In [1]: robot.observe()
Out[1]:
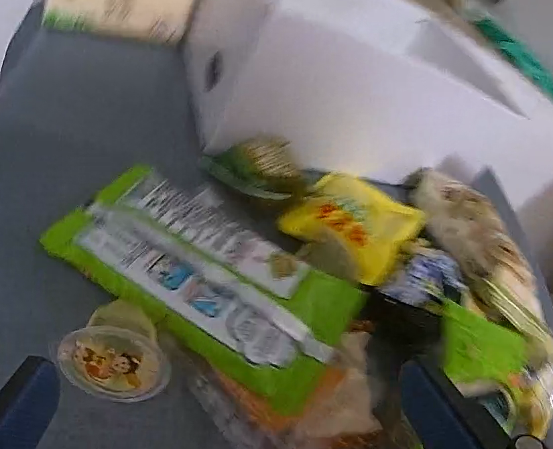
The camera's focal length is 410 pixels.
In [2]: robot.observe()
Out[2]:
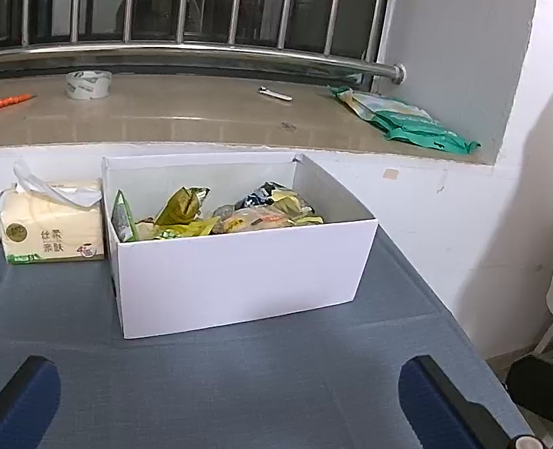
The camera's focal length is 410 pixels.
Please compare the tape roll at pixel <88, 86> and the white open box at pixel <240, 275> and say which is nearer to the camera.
The white open box.
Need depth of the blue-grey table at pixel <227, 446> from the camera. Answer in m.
0.310 metres.
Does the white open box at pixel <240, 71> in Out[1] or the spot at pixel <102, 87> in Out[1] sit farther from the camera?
The spot at pixel <102, 87> in Out[1].
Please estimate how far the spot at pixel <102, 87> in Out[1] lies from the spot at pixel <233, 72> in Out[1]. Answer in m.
0.110 metres.
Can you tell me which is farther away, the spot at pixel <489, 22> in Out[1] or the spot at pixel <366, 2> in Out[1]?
The spot at pixel <489, 22> in Out[1].
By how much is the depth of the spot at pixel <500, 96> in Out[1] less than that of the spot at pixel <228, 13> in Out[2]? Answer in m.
0.557 metres.
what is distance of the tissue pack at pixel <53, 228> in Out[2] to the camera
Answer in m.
0.445 metres.
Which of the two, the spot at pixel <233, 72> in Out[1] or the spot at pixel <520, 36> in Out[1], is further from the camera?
The spot at pixel <520, 36> in Out[1].
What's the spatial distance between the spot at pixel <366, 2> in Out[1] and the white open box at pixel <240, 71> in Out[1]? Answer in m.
0.267 metres.
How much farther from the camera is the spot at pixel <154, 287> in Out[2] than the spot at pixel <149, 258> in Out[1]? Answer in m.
0.186 metres.
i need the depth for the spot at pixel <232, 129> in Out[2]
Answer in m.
0.662 metres.
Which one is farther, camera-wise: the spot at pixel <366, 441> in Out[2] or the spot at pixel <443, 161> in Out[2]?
The spot at pixel <443, 161> in Out[2].
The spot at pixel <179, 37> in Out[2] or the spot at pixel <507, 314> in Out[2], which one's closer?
The spot at pixel <179, 37> in Out[2].
